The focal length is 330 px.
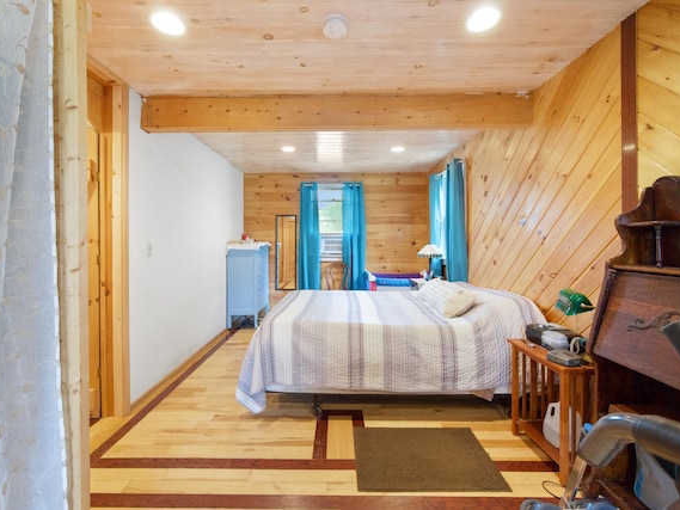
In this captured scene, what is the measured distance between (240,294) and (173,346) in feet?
5.26

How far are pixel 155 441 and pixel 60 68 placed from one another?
2021mm

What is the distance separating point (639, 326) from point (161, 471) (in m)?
2.27

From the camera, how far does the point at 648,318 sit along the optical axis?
120 cm

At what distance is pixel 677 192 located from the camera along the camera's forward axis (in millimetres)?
1364

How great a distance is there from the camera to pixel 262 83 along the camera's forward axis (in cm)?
235

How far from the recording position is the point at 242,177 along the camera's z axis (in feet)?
17.4

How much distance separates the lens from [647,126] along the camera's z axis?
1.60 meters

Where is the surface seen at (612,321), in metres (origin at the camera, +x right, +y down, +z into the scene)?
(1.08, 0.27, 1.35)

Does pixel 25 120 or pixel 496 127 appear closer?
pixel 25 120

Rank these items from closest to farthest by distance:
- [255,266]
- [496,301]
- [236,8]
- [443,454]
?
[236,8] < [443,454] < [496,301] < [255,266]

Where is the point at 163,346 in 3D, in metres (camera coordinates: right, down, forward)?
(-1.52, 0.79, 2.80)

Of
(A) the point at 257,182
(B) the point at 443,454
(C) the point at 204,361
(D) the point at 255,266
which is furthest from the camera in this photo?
(A) the point at 257,182

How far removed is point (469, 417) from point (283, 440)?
4.14 feet

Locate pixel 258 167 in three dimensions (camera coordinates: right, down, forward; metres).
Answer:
(-1.24, -1.33, 5.03)

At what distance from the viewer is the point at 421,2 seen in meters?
1.59

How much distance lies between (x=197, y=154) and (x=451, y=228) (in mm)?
2930

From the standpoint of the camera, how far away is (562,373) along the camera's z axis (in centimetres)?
162

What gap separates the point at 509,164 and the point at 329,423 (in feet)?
8.16

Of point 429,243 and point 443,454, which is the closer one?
point 443,454

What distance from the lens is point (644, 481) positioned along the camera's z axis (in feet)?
4.06

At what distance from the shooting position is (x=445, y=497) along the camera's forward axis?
1.60 meters

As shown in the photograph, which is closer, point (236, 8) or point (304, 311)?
point (236, 8)
